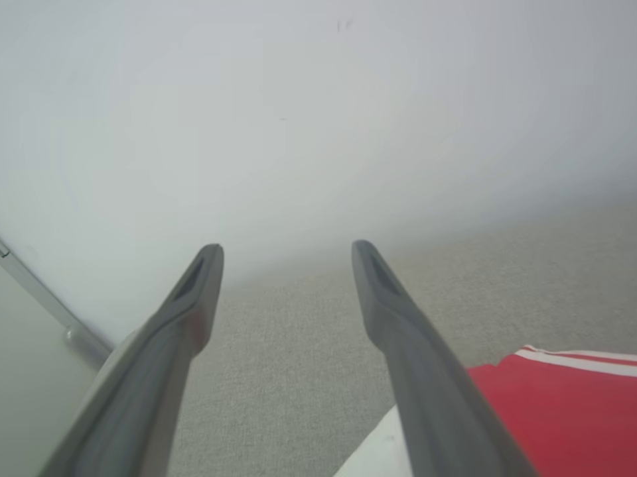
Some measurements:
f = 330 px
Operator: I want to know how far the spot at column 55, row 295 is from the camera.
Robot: Roughly 59.4 centimetres from the viewpoint.
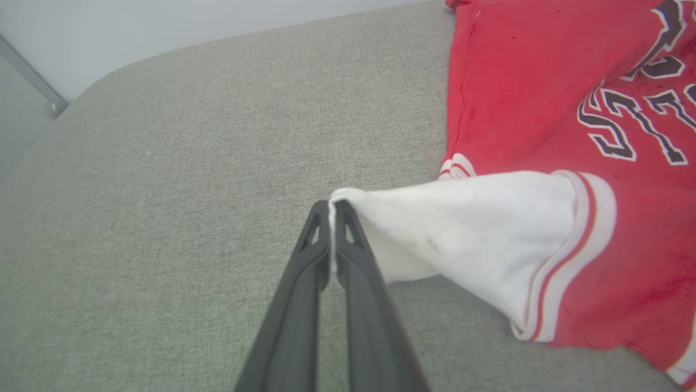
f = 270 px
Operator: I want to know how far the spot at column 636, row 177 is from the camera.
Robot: Roughly 15.2 centimetres from the viewpoint.
